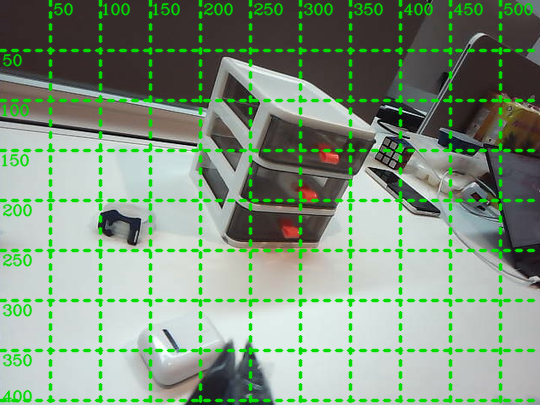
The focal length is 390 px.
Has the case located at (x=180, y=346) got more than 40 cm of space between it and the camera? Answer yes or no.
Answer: no
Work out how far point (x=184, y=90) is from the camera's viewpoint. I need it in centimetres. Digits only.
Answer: 67.9
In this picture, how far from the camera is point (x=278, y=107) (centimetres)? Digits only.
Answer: 35.9
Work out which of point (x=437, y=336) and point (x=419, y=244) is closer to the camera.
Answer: point (x=437, y=336)
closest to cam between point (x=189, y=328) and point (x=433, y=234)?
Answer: point (x=189, y=328)
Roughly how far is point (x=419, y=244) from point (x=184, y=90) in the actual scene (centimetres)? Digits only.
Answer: 46.7
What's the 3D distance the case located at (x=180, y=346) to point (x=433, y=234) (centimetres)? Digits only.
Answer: 51.9
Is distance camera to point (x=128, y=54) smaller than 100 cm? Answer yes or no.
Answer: yes
